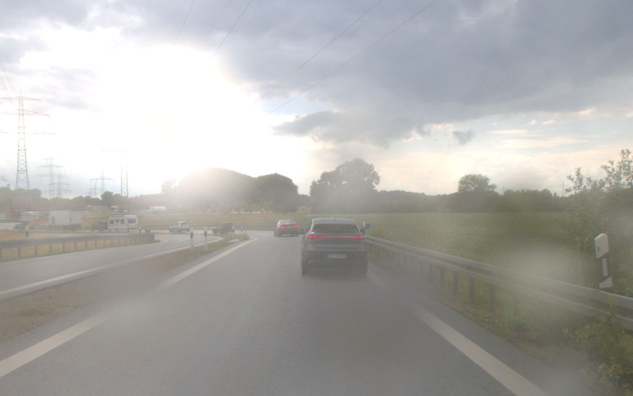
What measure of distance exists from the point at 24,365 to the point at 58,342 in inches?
46.5

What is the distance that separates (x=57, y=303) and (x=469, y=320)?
736 cm

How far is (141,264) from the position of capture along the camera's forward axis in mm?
22967

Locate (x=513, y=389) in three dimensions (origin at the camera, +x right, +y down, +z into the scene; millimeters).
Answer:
(1797, 1666, 6250)

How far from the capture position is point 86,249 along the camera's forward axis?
3909cm

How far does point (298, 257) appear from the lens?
17267 millimetres

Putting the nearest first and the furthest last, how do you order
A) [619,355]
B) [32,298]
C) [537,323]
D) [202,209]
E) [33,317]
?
[619,355]
[537,323]
[33,317]
[32,298]
[202,209]

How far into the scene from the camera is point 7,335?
9.10 m

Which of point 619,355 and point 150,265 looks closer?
point 619,355

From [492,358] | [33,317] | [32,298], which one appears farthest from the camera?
[32,298]

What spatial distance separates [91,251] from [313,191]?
77.1 ft

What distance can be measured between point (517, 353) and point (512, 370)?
0.92m

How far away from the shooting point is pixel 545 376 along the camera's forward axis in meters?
6.65

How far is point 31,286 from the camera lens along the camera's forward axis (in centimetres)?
1522

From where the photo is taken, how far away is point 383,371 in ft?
22.6

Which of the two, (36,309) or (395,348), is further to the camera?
(36,309)

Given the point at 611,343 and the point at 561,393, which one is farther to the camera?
the point at 611,343

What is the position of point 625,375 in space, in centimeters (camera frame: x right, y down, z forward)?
(306, 167, 679)

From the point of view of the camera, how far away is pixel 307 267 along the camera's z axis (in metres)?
17.3

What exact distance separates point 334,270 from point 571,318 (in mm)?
9169

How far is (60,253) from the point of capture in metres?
34.3

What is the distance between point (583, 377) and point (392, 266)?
13.9m

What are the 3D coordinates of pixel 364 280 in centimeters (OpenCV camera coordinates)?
(121, 197, 1725)
